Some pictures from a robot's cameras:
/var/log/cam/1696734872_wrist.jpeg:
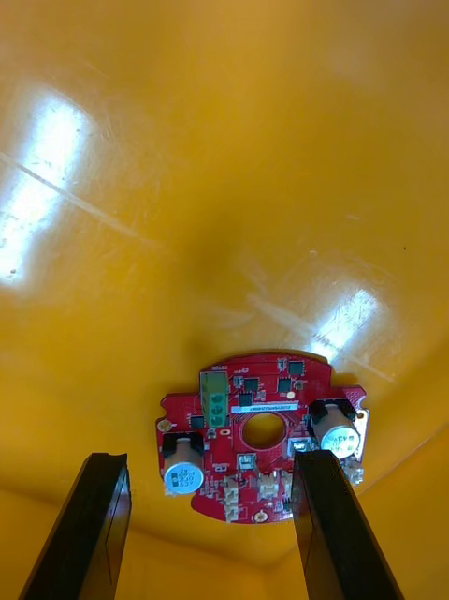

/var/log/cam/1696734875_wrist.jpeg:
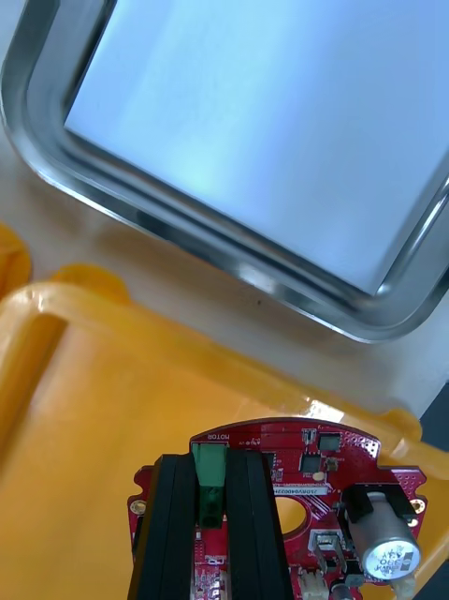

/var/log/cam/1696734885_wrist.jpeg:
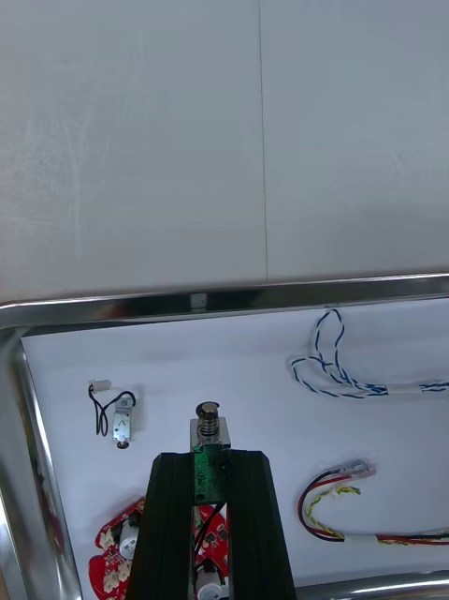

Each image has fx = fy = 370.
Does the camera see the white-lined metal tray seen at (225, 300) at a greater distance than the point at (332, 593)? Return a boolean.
False

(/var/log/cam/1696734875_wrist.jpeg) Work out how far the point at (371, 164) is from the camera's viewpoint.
I'd estimate 8.7 inches.

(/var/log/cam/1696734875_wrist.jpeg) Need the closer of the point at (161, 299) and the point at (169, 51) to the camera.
Looks like the point at (169, 51).

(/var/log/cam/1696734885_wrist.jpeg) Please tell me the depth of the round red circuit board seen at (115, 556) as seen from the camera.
Roughly 8.8 inches from the viewpoint.

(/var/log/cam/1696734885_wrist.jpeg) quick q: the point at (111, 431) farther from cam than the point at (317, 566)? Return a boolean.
False

